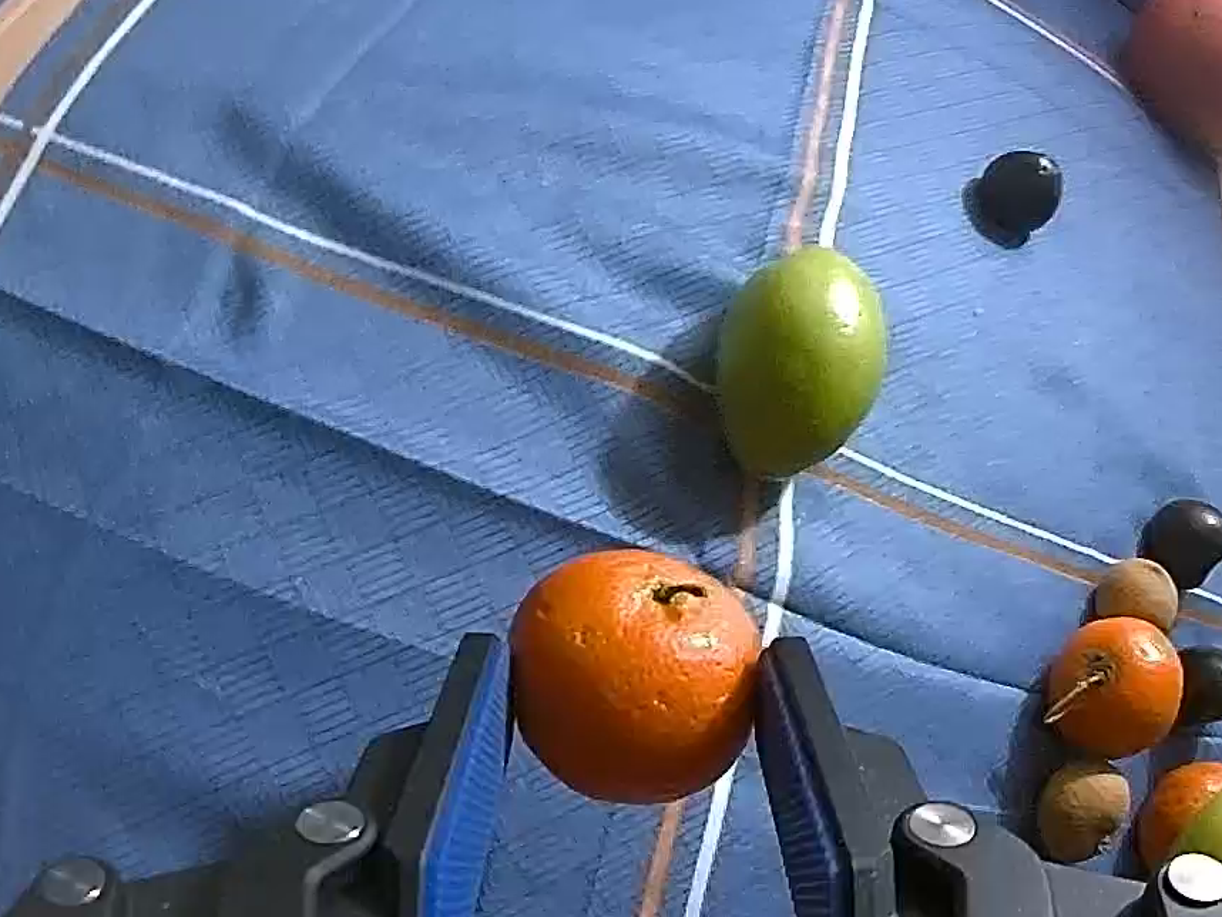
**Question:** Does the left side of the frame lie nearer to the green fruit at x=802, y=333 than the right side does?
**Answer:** No.

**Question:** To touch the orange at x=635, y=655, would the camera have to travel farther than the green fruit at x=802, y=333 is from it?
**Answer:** No.

